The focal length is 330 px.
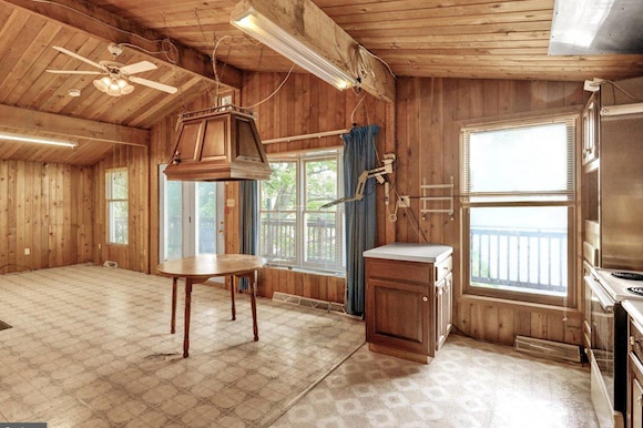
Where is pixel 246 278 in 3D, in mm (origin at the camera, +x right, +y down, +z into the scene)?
(-1091, 948, 4874)

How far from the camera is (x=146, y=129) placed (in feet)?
21.5

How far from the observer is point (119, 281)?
5.98m

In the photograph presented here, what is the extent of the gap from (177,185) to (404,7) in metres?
5.27

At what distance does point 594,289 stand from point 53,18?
4.54m

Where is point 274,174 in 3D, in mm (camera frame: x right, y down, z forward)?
(-682, -573, 4828)

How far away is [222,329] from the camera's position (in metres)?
3.60

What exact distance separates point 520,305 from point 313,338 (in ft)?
6.51

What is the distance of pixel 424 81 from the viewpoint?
350 centimetres

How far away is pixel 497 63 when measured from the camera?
2718 mm

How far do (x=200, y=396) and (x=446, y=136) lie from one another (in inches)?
125

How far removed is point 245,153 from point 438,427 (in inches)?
98.9

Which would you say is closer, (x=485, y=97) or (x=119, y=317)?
(x=485, y=97)

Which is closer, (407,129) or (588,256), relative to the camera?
(588,256)

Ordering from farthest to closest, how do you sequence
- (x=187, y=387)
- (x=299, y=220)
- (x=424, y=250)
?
(x=299, y=220), (x=424, y=250), (x=187, y=387)

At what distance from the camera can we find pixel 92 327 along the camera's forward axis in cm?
370

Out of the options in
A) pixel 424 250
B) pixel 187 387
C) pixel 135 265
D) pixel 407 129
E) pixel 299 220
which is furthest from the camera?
pixel 135 265

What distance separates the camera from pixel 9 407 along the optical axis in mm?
2250

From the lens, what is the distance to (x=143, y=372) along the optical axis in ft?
8.92

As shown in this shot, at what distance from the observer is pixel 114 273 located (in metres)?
6.67

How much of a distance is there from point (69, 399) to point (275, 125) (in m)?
3.61

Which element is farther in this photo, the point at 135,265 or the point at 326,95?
the point at 135,265

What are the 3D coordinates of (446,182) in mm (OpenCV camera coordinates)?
(1292, -327, 3416)
